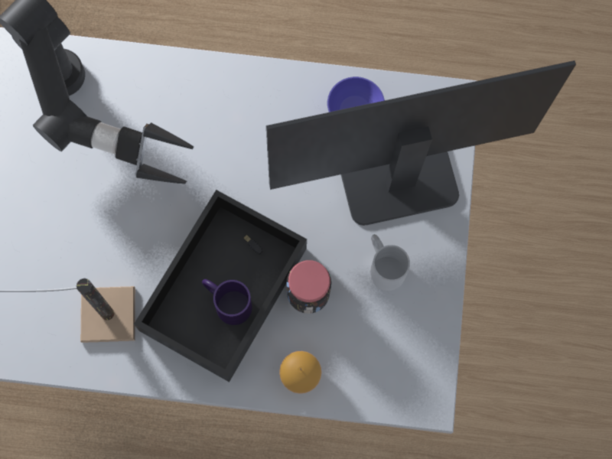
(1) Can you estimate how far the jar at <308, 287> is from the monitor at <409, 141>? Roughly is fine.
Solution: ~1 foot
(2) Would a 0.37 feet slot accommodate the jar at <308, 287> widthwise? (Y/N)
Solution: Y
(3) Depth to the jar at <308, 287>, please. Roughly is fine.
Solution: ~7 feet
